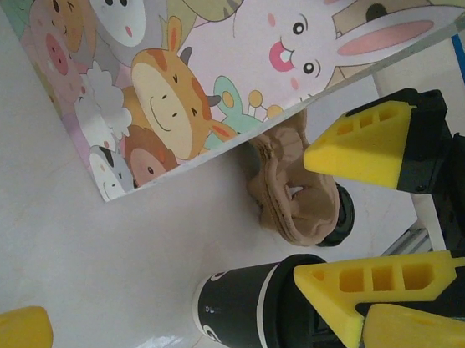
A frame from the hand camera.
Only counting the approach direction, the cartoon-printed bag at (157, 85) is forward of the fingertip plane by 105 mm.
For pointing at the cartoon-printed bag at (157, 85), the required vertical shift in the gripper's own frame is up.
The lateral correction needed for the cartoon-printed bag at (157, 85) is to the left.
